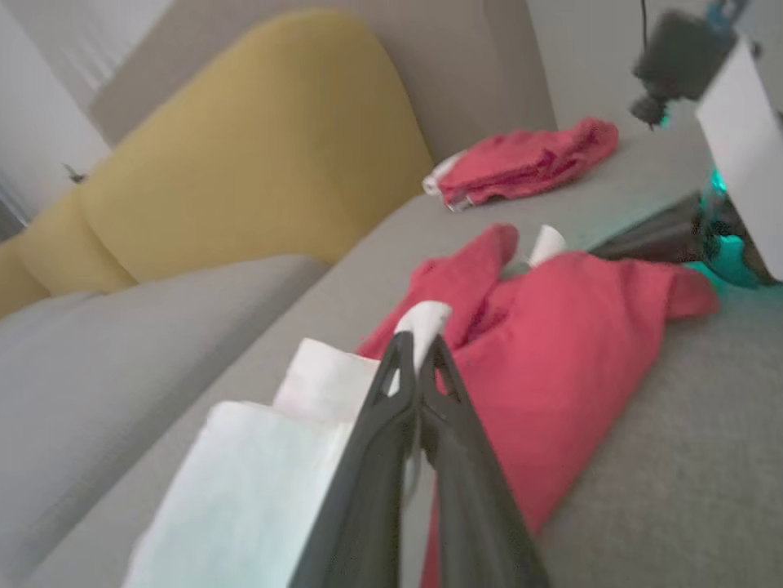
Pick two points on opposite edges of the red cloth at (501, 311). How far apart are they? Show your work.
Actual size ≈ 12.6 cm
Opposite edges: (436, 259), (622, 408)
Size in pixels = √((622 - 436)² + (408 - 259)²) = 238 px
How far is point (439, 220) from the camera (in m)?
0.432
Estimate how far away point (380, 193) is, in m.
0.718
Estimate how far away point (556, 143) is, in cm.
36.0
